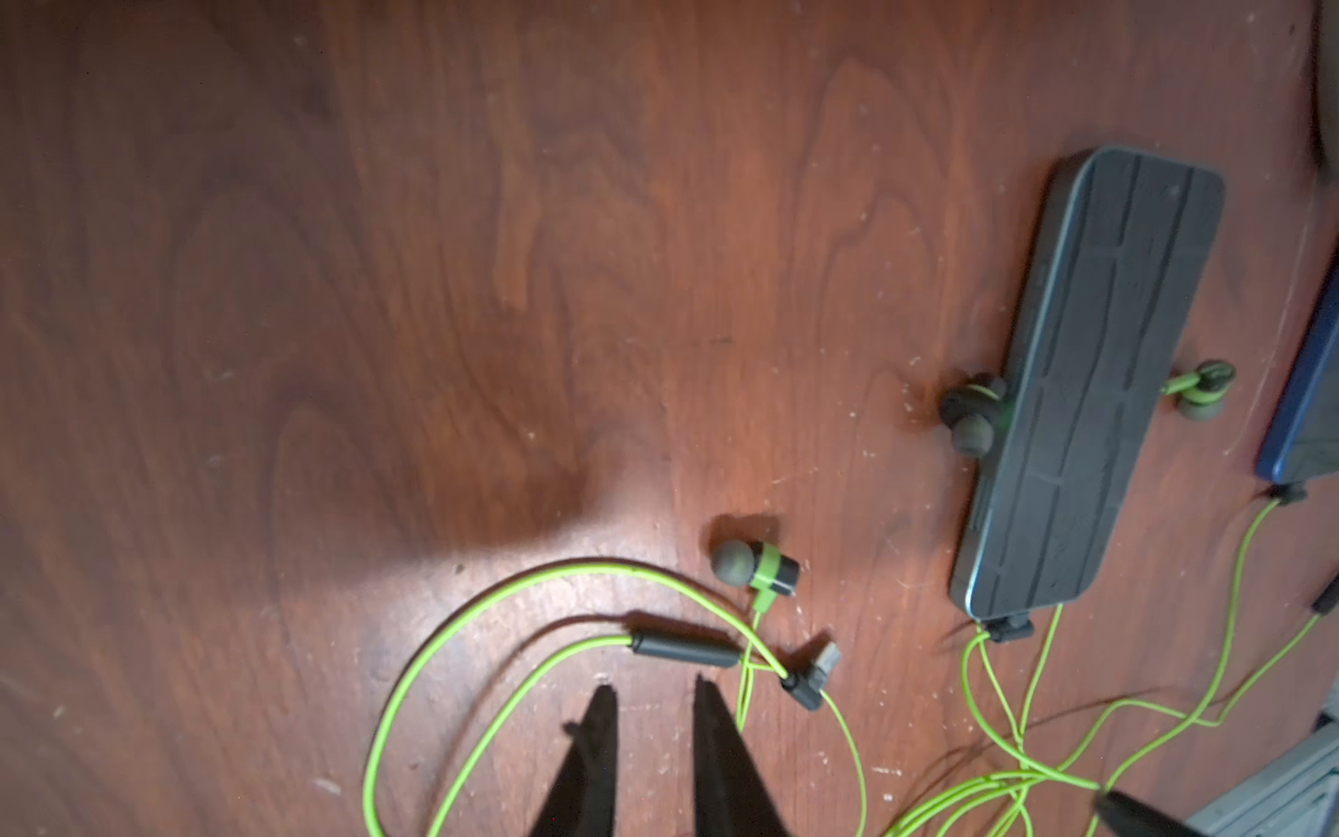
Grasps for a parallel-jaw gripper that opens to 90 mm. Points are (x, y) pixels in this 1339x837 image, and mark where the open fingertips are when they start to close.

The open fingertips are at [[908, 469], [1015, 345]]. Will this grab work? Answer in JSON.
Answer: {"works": false, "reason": "blocked"}

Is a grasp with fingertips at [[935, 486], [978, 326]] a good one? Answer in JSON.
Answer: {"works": true}

